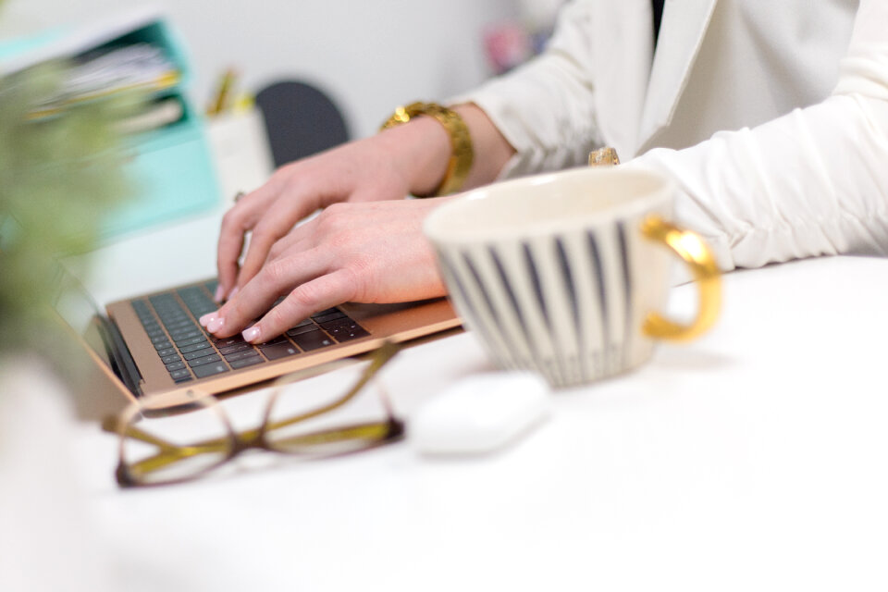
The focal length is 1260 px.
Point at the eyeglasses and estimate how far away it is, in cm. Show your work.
Pixel: (229, 442)
Edge pixels: (121, 453), (390, 406)
Apparent span = √((390 − 121)² + (453 − 406)²) = 273 px
True span ≈ 13.5 cm
Distance = focal length × true span / apparent span = 1260 × 13.5 / 273 = 62.3 cm
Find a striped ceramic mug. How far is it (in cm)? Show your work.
Pixel: (569, 270)
Edge pixels: (438, 256), (719, 284)
Apparent span = √((719 − 438)² + (284 − 256)²) = 282 px
True span ≈ 13.3 cm
Distance = focal length × true span / apparent span = 1260 × 13.3 / 282 = 59.4 cm
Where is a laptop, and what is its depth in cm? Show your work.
Pixel: (228, 363)
Edge pixels: (83, 341), (458, 325)
Apparent span = √((458 − 83)² + (341 − 325)²) = 375 px
True span ≈ 23.6 cm
Distance = focal length × true span / apparent span = 1260 × 23.6 / 375 = 79.3 cm
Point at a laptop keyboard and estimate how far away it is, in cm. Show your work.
Pixel: (234, 350)
Edge pixels: (145, 331), (367, 335)
Apparent span = √((367 − 145)² + (335 − 331)²) = 222 px
True span ≈ 14.4 cm
Distance = focal length × true span / apparent span = 1260 × 14.4 / 222 = 81.7 cm
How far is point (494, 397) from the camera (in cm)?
57.9
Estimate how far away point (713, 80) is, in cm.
107.4
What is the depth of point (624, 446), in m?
0.568
